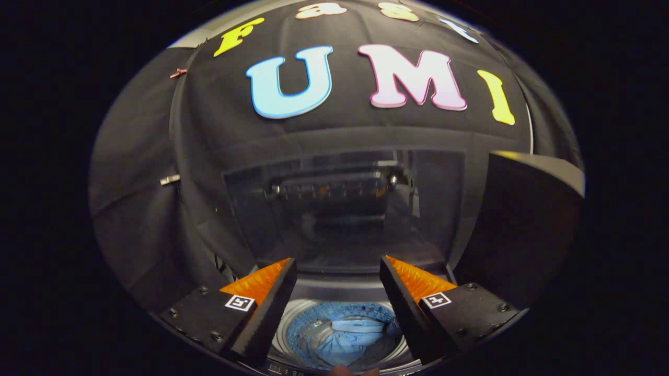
**Question:** I'd like to know the distance between the black cloth wall at (209,130) and the surface at (257,195). I need it in centimetres. Answer in JSON.
**Answer:** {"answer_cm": 40.7}

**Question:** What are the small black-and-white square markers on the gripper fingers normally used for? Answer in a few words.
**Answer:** Visual tracking by a camera

**Question:** Roughly how far is the surface at (359,75) from the surface at (383,141) in the actual scene? I need it in centimetres. Answer in JSON.
**Answer:** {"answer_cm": 26.7}

**Question:** Checking: how far is the black cloth wall at (209,130) from my camera right now? I need it in centimetres. Answer in JSON.
**Answer:** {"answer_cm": 51.6}

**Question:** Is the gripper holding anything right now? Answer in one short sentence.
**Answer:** No, its two fingers are apart with nothing held between them.

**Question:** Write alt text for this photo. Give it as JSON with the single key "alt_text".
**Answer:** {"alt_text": "Fisheye view past two gripper fingers toward a round metal tub with blue fabric inside, with colorful letters on a black cloth behind it."}

